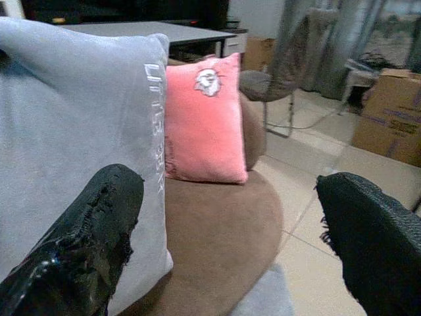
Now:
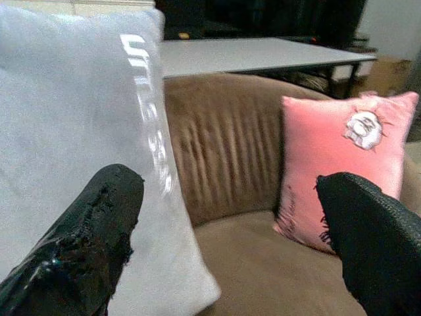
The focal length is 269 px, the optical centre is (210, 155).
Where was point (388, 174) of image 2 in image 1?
[231, 113]
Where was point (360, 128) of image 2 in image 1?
[206, 82]
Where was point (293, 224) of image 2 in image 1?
[174, 165]
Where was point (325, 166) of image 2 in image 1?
[188, 115]
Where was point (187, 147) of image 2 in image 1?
hidden
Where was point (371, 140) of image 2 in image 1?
[214, 89]
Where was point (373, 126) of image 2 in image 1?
[214, 79]
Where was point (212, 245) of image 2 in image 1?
hidden
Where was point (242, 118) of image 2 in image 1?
hidden
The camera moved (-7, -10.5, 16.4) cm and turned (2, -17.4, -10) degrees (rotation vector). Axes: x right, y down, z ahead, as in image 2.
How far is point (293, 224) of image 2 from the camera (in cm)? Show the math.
In image 1: (174, 165)
Lens distortion: small
With the camera's turn undone = (174, 165) rotated by (-2, 17.4, 10) degrees = (254, 175)
Disparity in y = 175 - 224 = -49 px
Pixels from centre = 175 - 155 = 20 px
Depth = (focal length * move down - pixels from centre * move ahead) / disparity = (269 * (-10.5) - 20 * 16.4) / (-49) = (-2824.5 - 328) / (-49) = -3152.5 / (-49) = 64.3 cm
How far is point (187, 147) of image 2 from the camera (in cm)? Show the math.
In image 1: hidden, so can't triangulate
Depth ≈ 64.0 cm
